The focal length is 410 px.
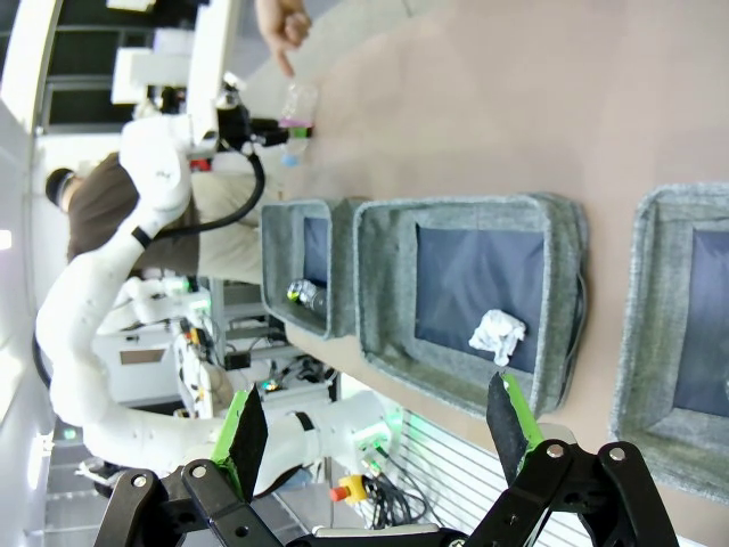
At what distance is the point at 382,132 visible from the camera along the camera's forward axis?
622mm

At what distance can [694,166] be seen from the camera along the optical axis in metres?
0.267

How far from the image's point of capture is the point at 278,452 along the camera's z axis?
0.761 metres

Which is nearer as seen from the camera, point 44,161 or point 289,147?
point 289,147

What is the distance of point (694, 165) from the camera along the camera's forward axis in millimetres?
267

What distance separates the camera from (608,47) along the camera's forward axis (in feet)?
1.024

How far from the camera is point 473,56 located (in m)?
0.459

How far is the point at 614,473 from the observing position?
8.3cm

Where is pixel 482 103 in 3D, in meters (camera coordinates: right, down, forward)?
(0.146, -0.216, 0.459)

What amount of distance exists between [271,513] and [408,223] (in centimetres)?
363.2

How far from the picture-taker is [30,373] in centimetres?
380.6

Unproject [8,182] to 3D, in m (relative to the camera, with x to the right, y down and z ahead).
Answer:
(-4.278, -1.204, 3.632)

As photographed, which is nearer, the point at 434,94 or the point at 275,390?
the point at 434,94

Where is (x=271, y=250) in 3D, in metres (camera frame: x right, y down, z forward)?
(-0.186, -0.067, 0.852)

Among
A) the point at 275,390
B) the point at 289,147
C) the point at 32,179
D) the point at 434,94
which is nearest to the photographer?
the point at 434,94

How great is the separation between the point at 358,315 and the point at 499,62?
374 millimetres

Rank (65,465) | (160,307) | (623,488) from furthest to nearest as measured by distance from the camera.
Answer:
1. (65,465)
2. (160,307)
3. (623,488)

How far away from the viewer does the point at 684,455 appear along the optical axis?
0.257 metres

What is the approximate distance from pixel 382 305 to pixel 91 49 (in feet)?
20.083

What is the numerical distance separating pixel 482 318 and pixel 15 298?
5352 millimetres

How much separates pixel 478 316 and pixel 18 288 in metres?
5.501

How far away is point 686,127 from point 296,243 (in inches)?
28.97
